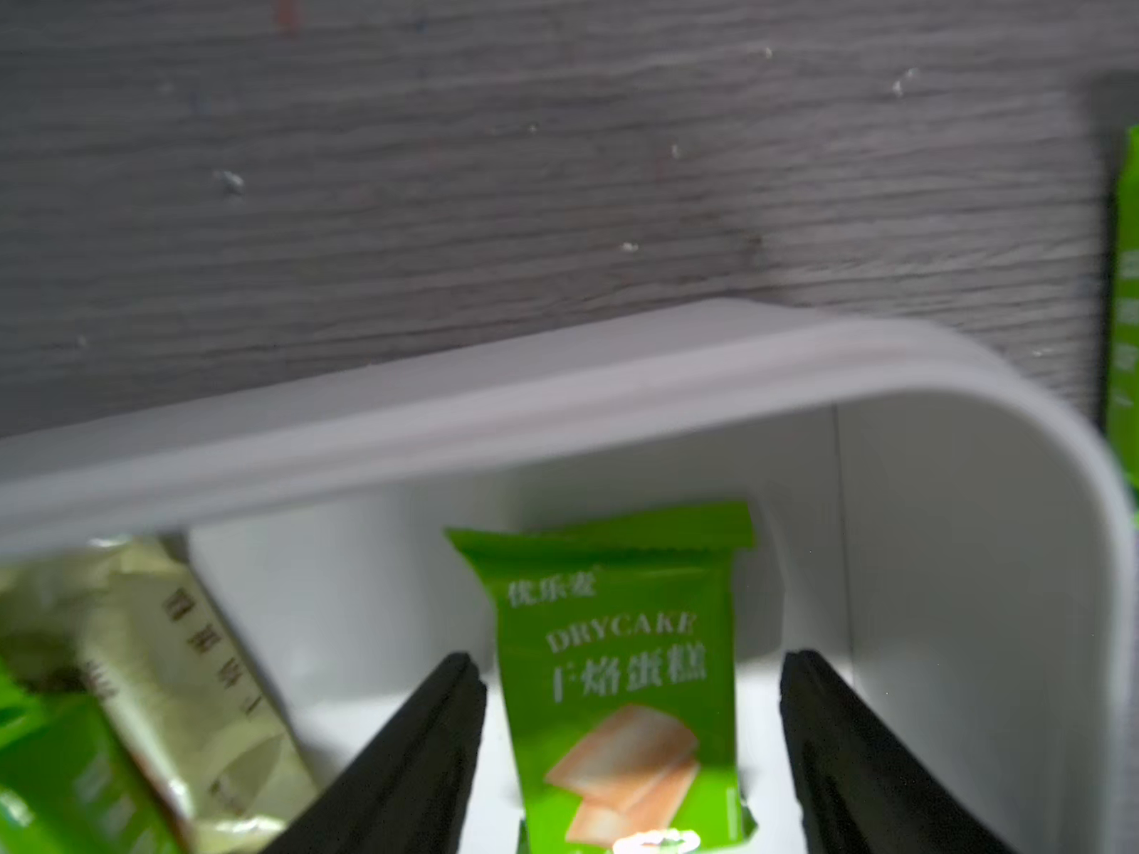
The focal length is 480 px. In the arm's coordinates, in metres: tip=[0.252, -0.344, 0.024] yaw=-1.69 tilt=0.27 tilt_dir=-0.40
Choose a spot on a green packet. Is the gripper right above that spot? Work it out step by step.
Green packet: pixel (612, 597)
Going straight down, the gripper lands at: (617, 684)
Error right in the image ≈ -0.002 m
Error up in the image ≈ 0.021 m
Image right, in the arm's axes = (cos(yaw), sin(yaw)) = (cos(-1.69), sin(-1.69)) = (-0.119, -0.993)
Image up, in the arm's axes = (-sin(yaw), cos(yaw)) = (0.993, -0.119)
Move = error right × image right + error up × image up = -0.002 × (-0.119, -0.993) + 0.021 × (0.993, -0.119) = (0.021, -0.001) m
New position = tip + move = (0.252, -0.344) + (0.021, -0.001) = (0.273, -0.345) m
Distance to move = √(0.021² + (-0.001)²) = 0.021 m
Lined up (within 0.02 m)? 0.021 ≥ 0.02, so no
